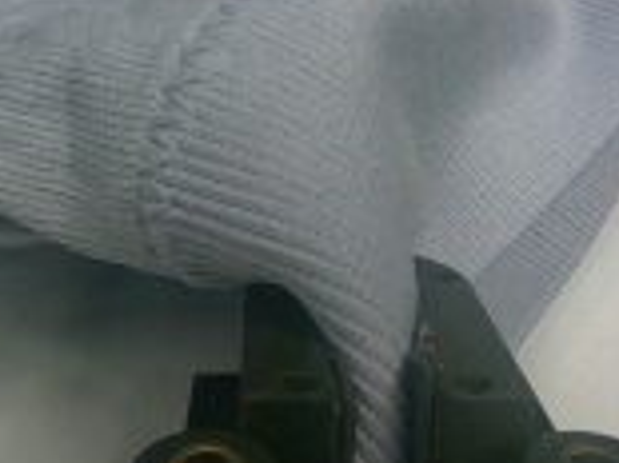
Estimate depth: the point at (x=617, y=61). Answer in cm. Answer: 13.9 cm
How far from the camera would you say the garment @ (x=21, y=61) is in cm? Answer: 9.7 cm
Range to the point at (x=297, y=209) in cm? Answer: 8.9 cm
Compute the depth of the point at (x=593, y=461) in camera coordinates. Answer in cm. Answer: 7.4 cm
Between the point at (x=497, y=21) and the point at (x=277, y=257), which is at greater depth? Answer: the point at (x=497, y=21)
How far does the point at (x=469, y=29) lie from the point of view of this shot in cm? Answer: 11.8 cm
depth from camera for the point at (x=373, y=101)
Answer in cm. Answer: 9.7 cm
